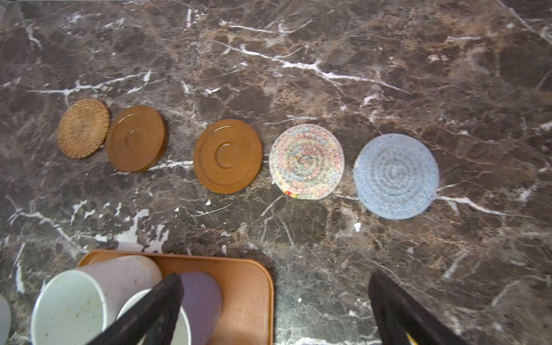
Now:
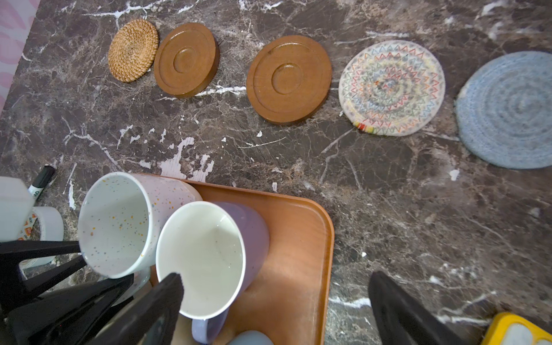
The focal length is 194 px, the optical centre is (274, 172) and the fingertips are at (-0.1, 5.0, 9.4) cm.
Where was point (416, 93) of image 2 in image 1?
[325, 165]
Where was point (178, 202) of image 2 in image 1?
[131, 281]
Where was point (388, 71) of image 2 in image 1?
[304, 148]
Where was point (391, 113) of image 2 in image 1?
[308, 182]
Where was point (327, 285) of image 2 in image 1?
[271, 333]
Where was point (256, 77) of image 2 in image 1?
[201, 154]
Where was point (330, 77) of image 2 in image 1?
[261, 153]
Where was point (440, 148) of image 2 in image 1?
[346, 206]
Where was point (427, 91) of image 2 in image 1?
[332, 163]
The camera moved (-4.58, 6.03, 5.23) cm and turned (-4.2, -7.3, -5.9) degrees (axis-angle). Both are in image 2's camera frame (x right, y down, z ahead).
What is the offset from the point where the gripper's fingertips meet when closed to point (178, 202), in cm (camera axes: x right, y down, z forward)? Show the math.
Same point in image 1: (131, 281)
Lens distortion: small, but non-square pixels can throw off triangulation
Estimated depth ≈ 20.3 cm
Right of the camera ≈ -10.0 cm
Down from the camera ≈ 2.9 cm
Offset = (right, down, depth) − fingertips = (-10.0, 2.9, 20.3) − (-0.1, 5.0, 9.4) = (-9.9, -2.1, 10.9) cm
Would the fingertips close on that exact spot? no
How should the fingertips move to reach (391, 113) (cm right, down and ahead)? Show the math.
Same point in image 1: (308, 182)
Lens distortion: small, but non-square pixels can throw off triangulation
Estimated depth ≈ 21.3 cm
Right of the camera ≈ 12.9 cm
Down from the camera ≈ -6.0 cm
Offset = (right, down, depth) − fingertips = (12.9, -6.0, 21.3) − (-0.1, 5.0, 9.4) = (13.0, -11.0, 11.9) cm
Would the fingertips close on that exact spot? no
